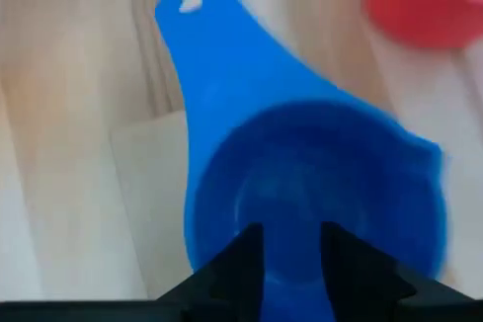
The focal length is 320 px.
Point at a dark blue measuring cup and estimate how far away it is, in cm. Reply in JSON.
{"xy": [307, 159], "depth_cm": 13.4}
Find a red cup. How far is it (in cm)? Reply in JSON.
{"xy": [430, 24], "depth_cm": 13.9}
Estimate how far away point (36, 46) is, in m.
0.152
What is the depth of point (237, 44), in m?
0.105
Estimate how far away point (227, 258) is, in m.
0.076
